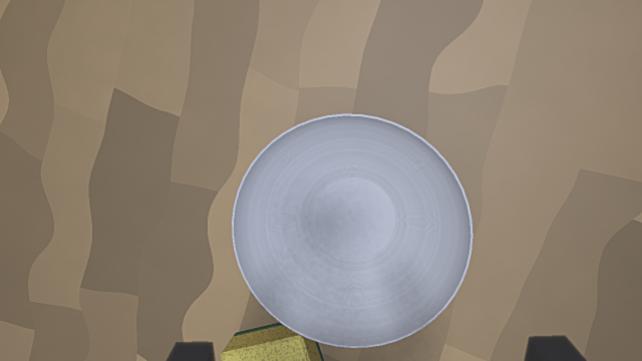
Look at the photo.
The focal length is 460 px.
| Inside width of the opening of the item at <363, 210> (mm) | 154 mm |
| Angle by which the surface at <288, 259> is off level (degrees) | 38° |
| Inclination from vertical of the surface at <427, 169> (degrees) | 43° |
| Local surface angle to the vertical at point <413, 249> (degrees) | 55° |
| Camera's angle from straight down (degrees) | 13° |
